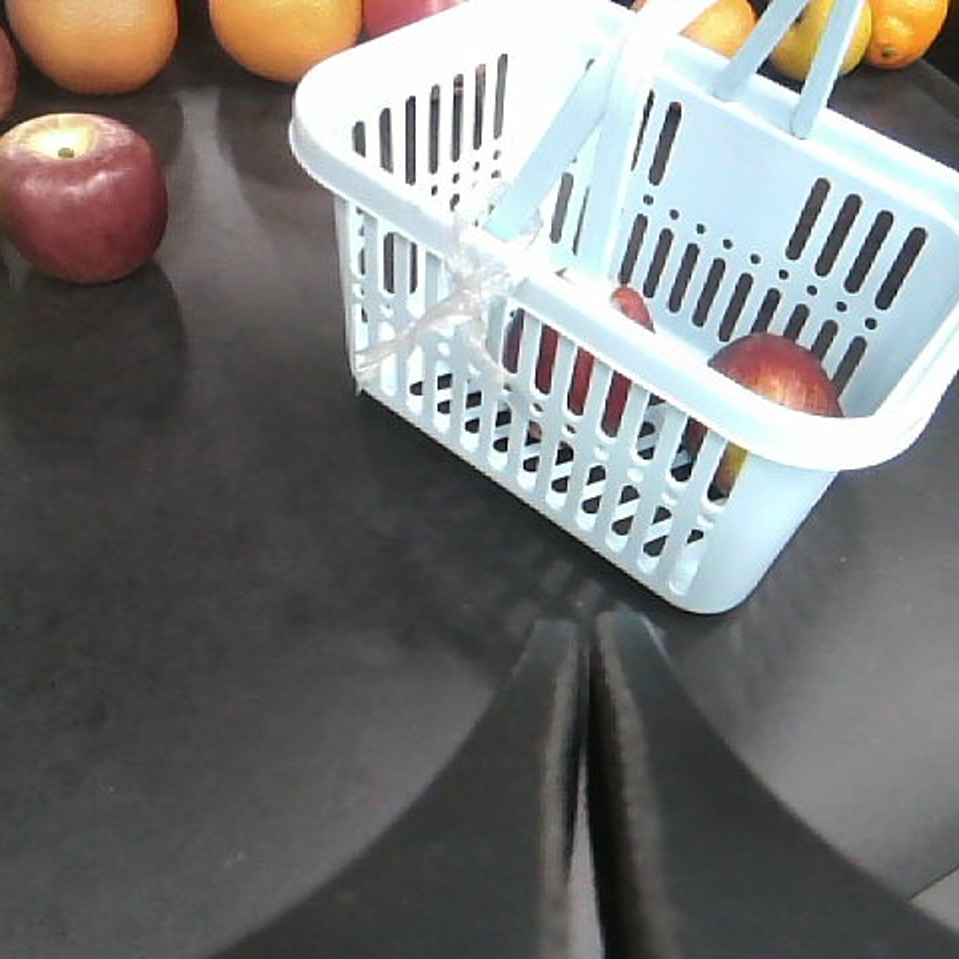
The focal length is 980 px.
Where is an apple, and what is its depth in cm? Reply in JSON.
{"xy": [76, 178], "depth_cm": 47.5}
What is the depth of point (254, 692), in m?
0.387
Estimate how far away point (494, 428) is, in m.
0.446
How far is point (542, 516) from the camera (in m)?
0.465
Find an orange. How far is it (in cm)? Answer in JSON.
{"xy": [88, 44], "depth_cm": 58.0}
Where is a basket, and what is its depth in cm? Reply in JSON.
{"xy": [756, 248], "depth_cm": 49.7}
